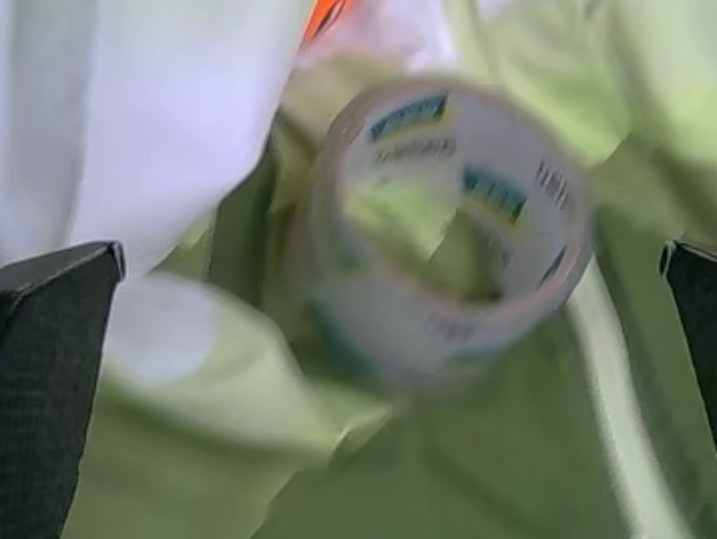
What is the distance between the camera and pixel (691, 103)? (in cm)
32.4

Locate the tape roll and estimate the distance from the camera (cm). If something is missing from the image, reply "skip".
(448, 236), 26.4 cm

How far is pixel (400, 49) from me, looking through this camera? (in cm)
28.6

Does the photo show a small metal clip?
Nope.

